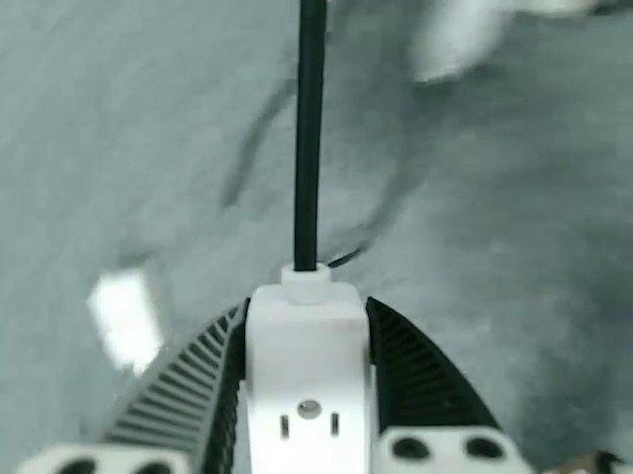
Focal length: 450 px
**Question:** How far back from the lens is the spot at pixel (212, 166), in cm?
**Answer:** approx. 26.2 cm

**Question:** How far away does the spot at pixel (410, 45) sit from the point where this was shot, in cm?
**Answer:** approx. 23.5 cm

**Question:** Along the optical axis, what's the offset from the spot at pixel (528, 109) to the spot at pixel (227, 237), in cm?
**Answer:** approx. 3.7 cm

